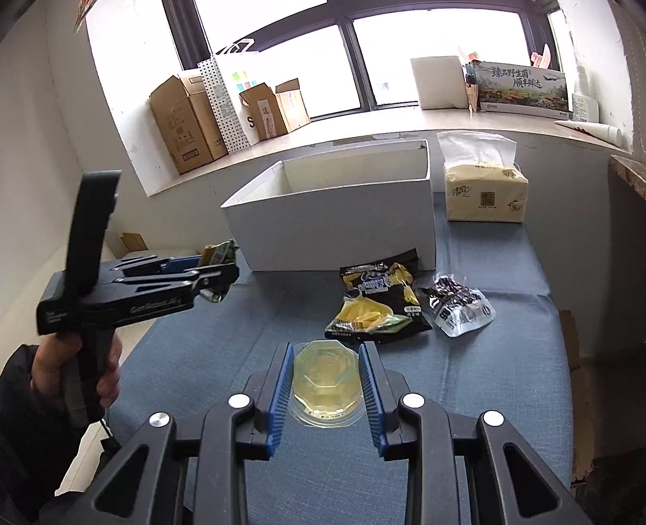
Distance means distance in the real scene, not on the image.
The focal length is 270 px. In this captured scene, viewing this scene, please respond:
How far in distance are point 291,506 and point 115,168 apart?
1.233 meters

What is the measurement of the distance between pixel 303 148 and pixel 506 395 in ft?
1.869

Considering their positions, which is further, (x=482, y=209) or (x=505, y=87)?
(x=505, y=87)

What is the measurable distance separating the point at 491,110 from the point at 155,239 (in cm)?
134.4

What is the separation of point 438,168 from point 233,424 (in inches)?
20.97

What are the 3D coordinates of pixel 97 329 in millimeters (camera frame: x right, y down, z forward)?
(-146, 40, 124)

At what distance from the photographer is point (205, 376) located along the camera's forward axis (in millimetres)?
276

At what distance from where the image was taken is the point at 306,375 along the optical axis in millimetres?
124

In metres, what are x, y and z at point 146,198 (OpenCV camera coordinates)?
(-0.689, -0.262, 0.870)

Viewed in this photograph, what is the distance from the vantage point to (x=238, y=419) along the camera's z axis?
64 mm

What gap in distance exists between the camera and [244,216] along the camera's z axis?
1.194ft

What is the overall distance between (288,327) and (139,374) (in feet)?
0.802

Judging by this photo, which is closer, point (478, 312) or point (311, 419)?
point (311, 419)

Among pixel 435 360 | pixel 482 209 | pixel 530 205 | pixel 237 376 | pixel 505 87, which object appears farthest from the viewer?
pixel 505 87

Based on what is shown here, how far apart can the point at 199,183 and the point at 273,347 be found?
639 millimetres

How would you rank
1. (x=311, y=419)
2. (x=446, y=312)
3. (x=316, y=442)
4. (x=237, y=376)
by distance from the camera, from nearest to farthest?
1. (x=311, y=419)
2. (x=316, y=442)
3. (x=446, y=312)
4. (x=237, y=376)

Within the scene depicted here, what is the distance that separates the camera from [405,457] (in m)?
0.059

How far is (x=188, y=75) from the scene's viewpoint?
0.714m

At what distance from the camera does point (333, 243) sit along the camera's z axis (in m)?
0.344

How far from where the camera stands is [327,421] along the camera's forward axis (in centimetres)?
11.4

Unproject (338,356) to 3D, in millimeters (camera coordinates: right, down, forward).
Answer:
(7, 44, 120)

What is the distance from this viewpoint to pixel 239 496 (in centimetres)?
3.9

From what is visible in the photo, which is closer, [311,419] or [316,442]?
[311,419]
